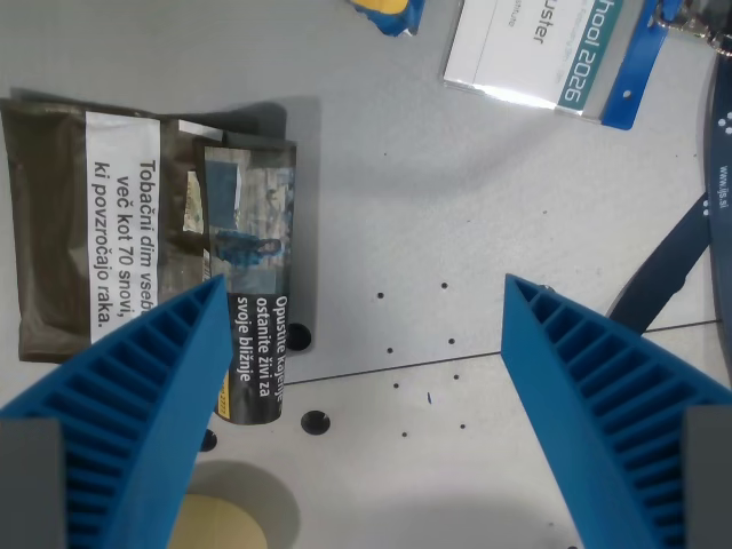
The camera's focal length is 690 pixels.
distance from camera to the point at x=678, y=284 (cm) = 39
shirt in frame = No.
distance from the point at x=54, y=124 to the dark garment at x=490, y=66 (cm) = Not in frame.
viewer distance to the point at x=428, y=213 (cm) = 37
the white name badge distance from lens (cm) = 33
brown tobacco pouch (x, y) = x=137, y=241
